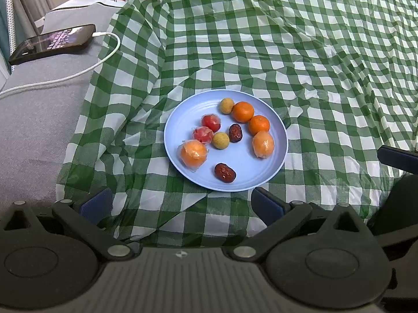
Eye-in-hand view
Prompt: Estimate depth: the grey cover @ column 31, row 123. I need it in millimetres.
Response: 208

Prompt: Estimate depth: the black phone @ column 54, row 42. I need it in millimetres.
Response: 283

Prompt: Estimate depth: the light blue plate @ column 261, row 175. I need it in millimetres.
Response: 303

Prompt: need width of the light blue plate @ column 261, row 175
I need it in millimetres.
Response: 198

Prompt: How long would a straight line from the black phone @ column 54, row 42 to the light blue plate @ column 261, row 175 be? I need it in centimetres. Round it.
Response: 39

